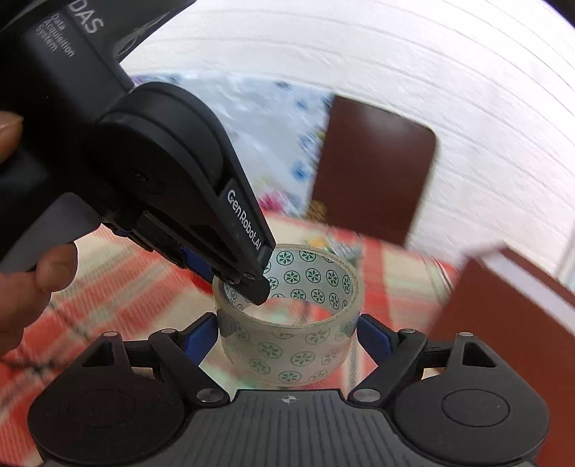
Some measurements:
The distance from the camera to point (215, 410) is 5.0 cm.
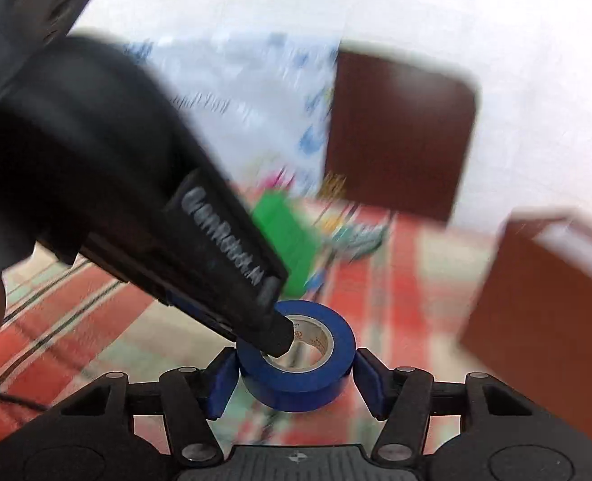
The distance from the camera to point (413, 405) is 7.0 cm.
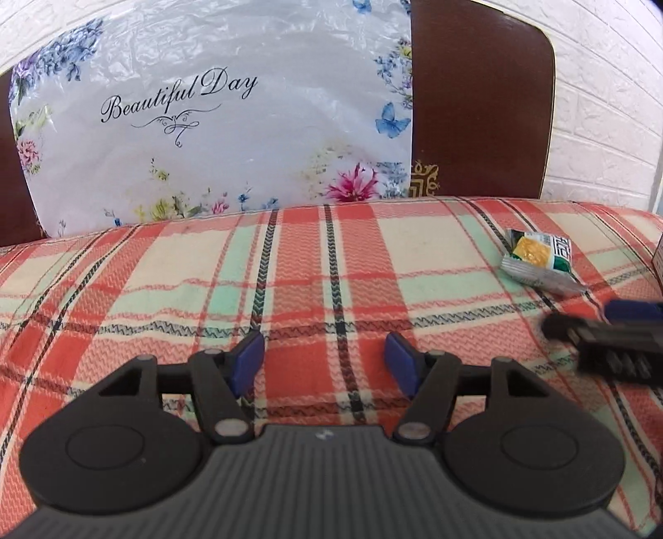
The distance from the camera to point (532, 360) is 13.8 cm.
